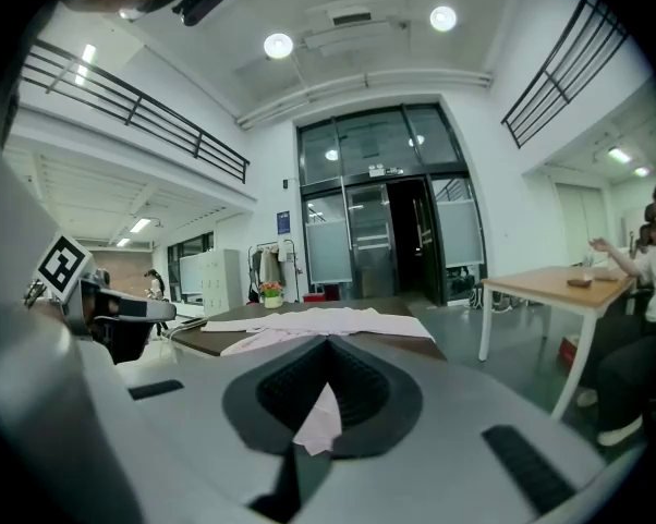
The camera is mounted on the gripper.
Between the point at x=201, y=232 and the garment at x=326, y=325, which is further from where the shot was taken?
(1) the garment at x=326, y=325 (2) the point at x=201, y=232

2

